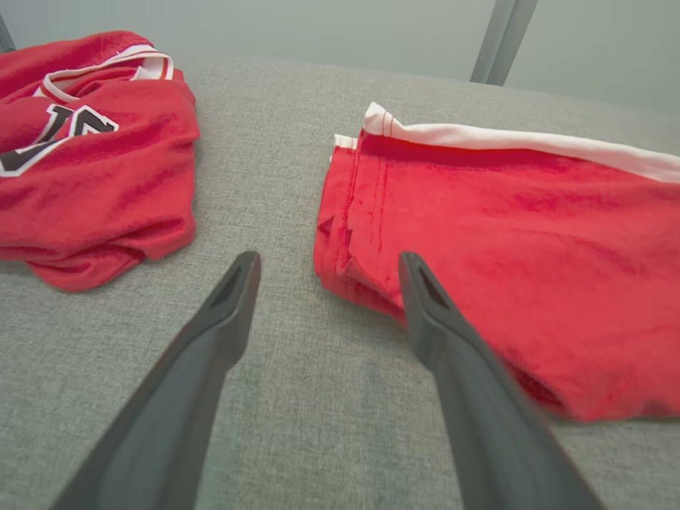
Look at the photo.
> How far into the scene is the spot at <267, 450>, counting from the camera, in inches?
Approximately 5 in.
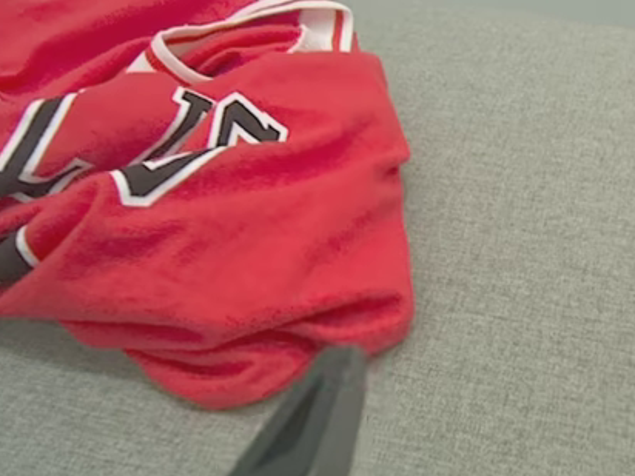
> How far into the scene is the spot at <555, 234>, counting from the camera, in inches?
Approximately 10 in.
